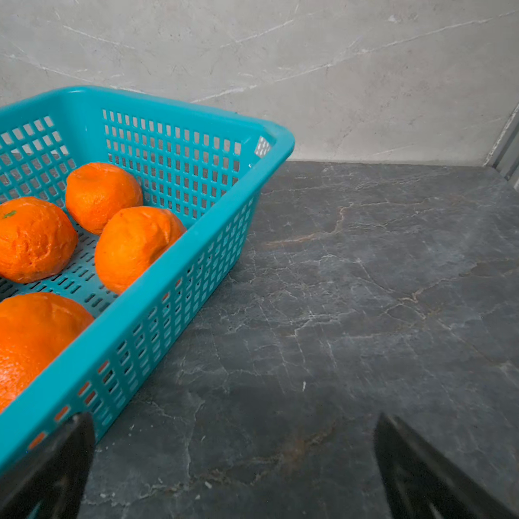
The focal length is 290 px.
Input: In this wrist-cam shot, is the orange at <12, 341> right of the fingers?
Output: No.
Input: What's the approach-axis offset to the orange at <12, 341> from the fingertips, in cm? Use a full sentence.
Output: Measured along the approach axis, the fingertips are short of the orange at <12, 341> by 5 cm.
